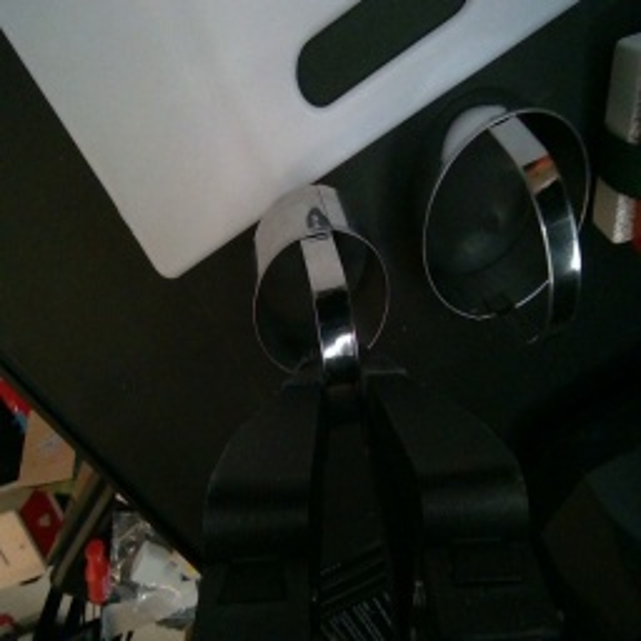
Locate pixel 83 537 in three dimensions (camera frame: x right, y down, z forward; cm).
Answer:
(-30.2, 20.7, 49.2)

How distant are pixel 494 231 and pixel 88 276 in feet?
0.72

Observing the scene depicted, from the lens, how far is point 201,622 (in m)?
0.07

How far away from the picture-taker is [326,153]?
0.639 feet

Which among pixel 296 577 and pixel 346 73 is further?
pixel 346 73

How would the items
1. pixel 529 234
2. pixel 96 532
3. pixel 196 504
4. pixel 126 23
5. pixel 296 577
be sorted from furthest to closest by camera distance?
pixel 96 532, pixel 196 504, pixel 529 234, pixel 126 23, pixel 296 577

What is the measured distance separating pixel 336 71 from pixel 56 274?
163mm

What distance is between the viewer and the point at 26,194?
7.35 inches

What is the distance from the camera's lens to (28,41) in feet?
0.54

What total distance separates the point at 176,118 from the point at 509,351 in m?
0.22

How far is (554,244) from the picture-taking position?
0.458 ft

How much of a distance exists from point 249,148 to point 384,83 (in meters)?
0.07

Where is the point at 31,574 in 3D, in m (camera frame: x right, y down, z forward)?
(-0.626, 0.413, 0.837)

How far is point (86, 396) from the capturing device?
0.23 m

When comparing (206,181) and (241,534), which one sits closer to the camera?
(241,534)

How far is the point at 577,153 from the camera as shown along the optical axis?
0.17m

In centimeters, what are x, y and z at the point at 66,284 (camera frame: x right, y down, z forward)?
(-13.6, -1.4, 20.6)

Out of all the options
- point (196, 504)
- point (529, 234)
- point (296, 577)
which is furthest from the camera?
point (196, 504)

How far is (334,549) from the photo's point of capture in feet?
1.05

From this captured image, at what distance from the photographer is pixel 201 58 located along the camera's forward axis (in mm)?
173

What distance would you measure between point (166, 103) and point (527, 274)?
18.9 cm

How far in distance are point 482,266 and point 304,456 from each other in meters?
0.18

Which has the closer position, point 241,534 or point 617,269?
point 241,534
